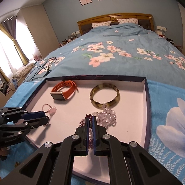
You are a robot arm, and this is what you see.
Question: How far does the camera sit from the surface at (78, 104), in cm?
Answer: ~18.8 cm

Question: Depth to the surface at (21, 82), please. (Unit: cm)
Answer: ~158.3 cm

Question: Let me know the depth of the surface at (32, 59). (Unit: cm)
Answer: ~206.6 cm

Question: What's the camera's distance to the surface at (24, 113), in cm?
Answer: ~15.3 cm

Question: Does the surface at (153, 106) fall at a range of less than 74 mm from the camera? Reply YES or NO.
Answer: NO

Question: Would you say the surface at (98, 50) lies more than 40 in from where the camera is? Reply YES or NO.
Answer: NO

